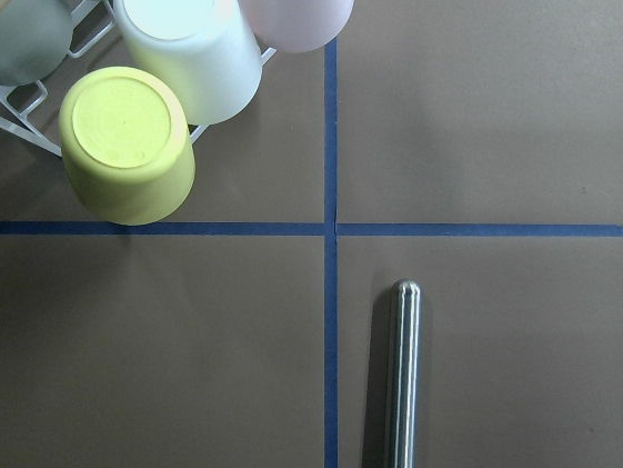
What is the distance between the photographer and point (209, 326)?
0.39m

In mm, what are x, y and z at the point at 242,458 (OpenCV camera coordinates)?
(-52, 170, 388)

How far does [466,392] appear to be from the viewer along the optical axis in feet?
1.31

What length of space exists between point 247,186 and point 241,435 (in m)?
0.19

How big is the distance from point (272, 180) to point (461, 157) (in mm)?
151

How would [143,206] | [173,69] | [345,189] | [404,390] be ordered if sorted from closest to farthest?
[173,69] → [143,206] → [404,390] → [345,189]

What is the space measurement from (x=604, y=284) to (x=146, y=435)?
1.234 ft

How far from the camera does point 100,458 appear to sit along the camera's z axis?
0.38m

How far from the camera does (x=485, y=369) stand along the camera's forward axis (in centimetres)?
40.2

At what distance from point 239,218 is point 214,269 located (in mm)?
43

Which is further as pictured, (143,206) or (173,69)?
(143,206)

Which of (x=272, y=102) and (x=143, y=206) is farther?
(x=272, y=102)

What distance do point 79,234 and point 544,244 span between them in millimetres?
362

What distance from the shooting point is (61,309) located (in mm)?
387

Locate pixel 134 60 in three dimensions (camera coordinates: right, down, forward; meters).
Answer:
(-0.090, -0.089, 0.265)

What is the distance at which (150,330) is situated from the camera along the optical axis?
390mm

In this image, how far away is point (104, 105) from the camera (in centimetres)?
24.1

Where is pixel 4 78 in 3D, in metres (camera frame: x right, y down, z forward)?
(-0.186, -0.094, 0.314)

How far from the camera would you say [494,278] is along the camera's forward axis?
40.7cm

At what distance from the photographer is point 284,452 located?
1.279 feet

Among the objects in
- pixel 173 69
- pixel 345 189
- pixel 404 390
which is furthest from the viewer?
pixel 345 189

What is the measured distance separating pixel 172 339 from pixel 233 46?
225 millimetres

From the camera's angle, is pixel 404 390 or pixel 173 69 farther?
pixel 404 390
